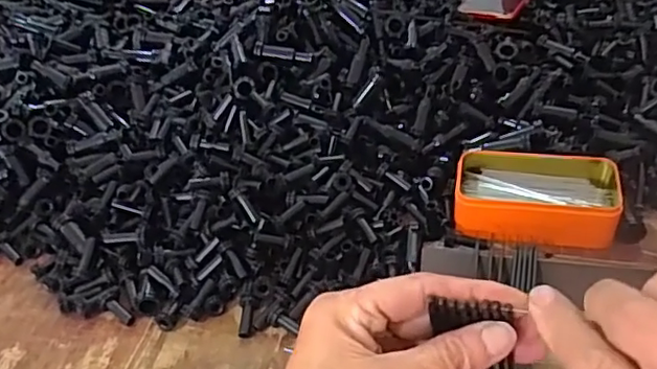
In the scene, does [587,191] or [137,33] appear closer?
[587,191]

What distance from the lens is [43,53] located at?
74.5 cm

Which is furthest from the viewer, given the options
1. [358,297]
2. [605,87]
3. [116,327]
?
[605,87]

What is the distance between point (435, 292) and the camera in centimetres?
26.9

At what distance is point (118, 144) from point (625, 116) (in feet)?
1.74

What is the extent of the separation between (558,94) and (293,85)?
28.9cm

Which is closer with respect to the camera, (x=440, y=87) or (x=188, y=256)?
(x=188, y=256)

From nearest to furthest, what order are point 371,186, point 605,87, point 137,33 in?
point 371,186 → point 605,87 → point 137,33

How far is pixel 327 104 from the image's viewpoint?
0.68 metres

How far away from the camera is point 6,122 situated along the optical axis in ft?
2.21

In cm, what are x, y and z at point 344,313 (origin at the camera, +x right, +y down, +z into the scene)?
(0.7, 5.6, 26.8)

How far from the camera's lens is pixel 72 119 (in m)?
0.66

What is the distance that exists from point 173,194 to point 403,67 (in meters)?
0.29

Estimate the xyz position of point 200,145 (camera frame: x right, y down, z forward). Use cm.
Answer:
(-12.3, -3.7, 59.2)

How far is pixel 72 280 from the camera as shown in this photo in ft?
1.85

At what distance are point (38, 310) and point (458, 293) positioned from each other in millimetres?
440

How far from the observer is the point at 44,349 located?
52.8 centimetres

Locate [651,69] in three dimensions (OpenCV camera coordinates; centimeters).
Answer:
(36.4, -13.0, 69.3)

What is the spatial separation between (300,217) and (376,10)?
297 mm

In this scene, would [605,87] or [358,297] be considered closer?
[358,297]

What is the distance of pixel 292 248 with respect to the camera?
0.56 meters

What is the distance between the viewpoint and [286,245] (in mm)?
554

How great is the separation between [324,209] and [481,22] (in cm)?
34.2
